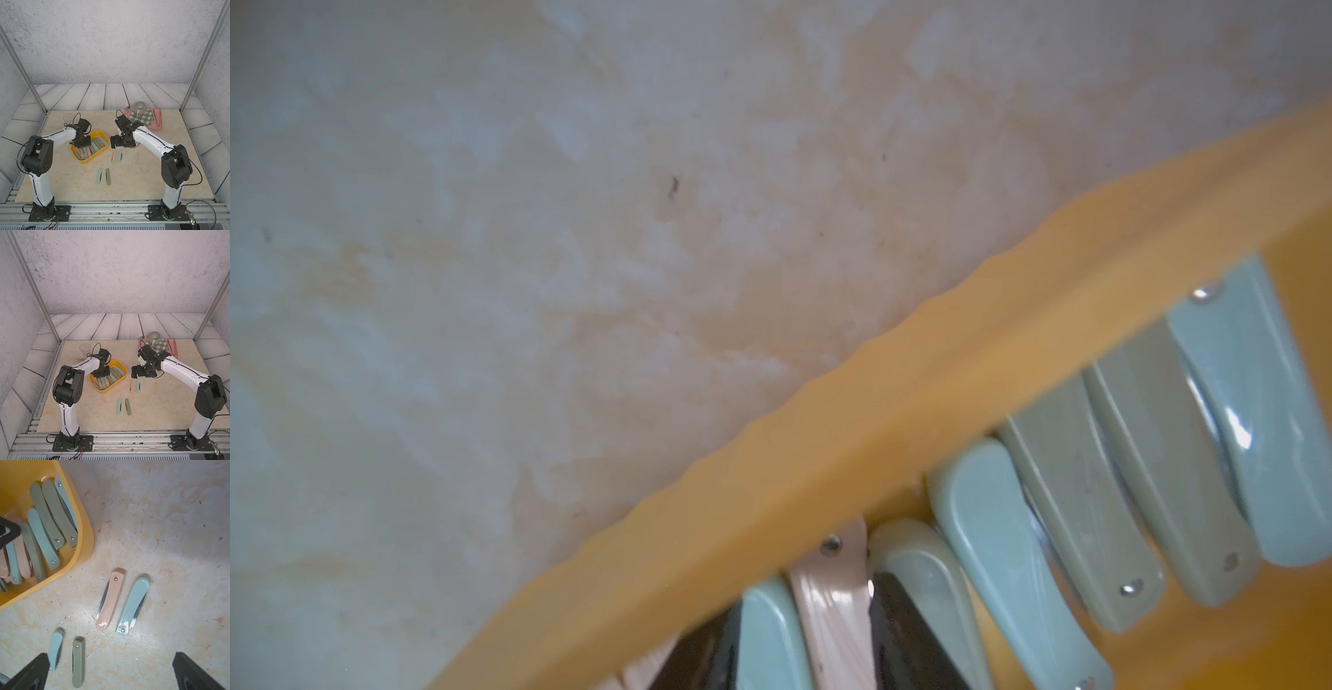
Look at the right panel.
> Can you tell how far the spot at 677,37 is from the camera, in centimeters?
7.7 cm.
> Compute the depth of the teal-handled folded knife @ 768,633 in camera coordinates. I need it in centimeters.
9.6 cm.
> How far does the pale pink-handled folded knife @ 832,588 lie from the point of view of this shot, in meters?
0.096 m.
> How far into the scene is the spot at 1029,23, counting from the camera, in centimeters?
8.0 cm.
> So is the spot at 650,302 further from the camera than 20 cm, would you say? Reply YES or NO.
NO.
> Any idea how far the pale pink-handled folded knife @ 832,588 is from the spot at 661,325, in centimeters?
7.3 cm.
